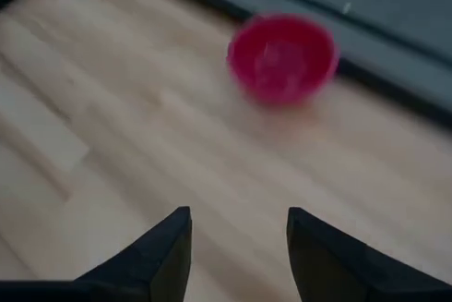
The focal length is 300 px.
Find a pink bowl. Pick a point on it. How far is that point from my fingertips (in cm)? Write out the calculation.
Where the fingertips would meet: pixel (240, 217), depth ≈ 10.9 cm
Pink bowl: pixel (282, 57), depth ≈ 35.3 cm
Ahead = object depth − fingertip depth = 35.3 − 10.9 = 24.4 cm
Right of the fingertips ≈ 7.4 cm
Down from the fingertips ≈ -14.6 cm
Distance = √(ahead² + right² + down²) = √(24.4² + 7.4² + (-14.6)²) = 29.4 cm
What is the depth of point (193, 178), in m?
0.333
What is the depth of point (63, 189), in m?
0.341
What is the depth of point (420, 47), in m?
0.376
